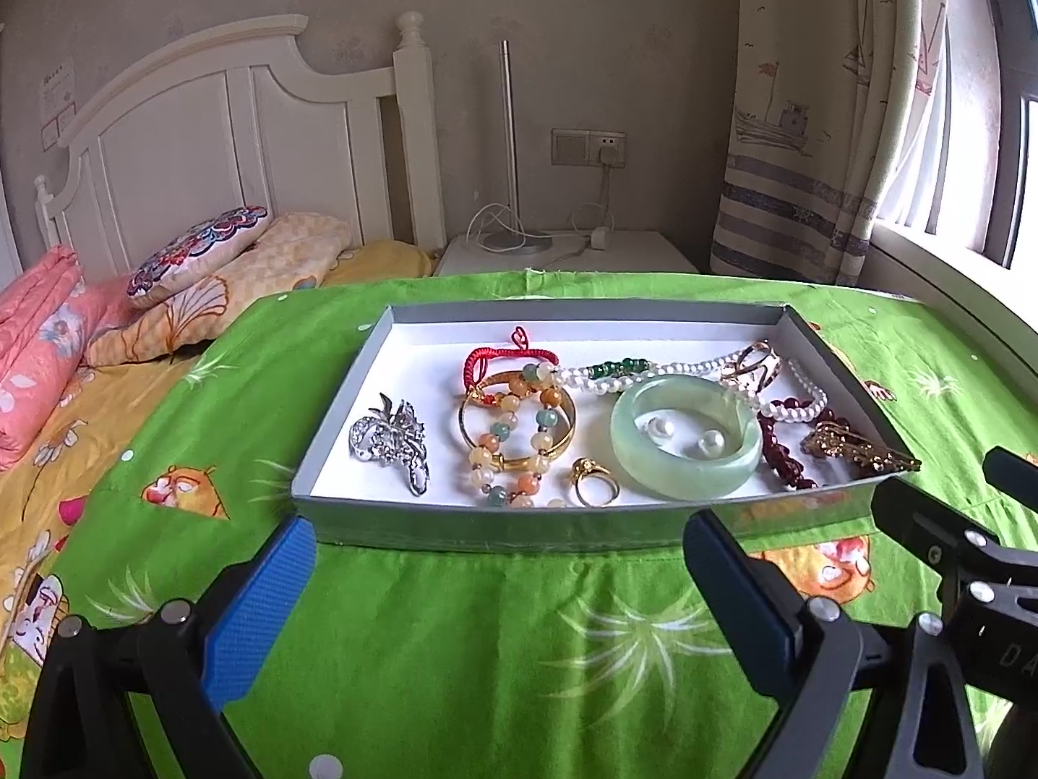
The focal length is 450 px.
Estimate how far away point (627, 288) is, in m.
0.368
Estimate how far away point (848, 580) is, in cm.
13.8
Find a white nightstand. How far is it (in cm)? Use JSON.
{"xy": [636, 250], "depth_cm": 88.9}
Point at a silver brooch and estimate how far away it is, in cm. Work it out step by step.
Pixel: (387, 436)
Opposite edges: (383, 465), (416, 414)
Span in the image = √((416 - 383)² + (465 - 414)²) = 61 px
True span ≈ 3.0 cm
Distance from the camera = focal length × true span / span in the image = 450 × 3.0 / 61 = 22.1 cm
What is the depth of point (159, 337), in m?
0.670
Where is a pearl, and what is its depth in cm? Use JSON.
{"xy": [712, 443], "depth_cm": 21.0}
